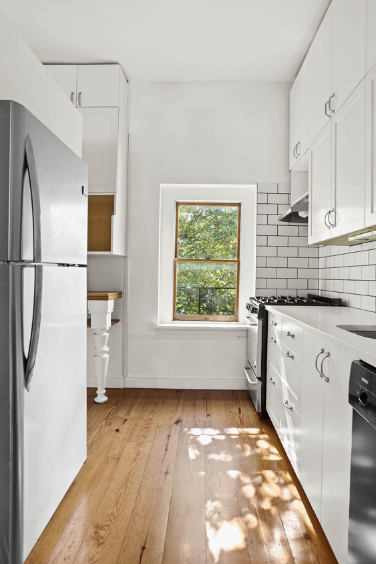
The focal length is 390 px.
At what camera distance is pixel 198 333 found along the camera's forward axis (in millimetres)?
3620

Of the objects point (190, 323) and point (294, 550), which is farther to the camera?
point (190, 323)

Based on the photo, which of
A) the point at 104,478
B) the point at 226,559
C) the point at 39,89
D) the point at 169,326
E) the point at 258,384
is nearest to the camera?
the point at 226,559

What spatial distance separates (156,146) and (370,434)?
3160mm

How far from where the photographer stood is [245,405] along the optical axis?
10.6 ft

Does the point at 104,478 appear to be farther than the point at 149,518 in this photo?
Yes

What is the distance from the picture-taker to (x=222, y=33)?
9.09 ft

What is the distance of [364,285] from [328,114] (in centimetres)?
107

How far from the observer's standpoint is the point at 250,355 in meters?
3.35

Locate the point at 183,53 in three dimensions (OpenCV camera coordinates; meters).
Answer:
(-0.04, -1.83, 3.08)

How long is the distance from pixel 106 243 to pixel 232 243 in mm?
1206

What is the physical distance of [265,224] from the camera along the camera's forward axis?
140 inches

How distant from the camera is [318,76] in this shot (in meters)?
2.52

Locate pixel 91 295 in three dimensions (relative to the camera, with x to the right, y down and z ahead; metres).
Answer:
(-0.77, 0.11, 3.14)

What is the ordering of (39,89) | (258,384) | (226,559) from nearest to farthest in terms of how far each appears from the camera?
(226,559) < (39,89) < (258,384)

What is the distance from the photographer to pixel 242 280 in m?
3.80

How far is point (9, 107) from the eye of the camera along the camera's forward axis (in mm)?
1295

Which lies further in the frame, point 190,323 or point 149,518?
point 190,323

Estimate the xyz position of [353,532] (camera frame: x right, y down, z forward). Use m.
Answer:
(0.49, 0.73, 1.14)

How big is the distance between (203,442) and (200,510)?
2.35ft

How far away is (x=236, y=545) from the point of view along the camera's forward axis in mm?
1579

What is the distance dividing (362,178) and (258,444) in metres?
1.73

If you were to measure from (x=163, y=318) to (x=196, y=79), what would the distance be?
224cm
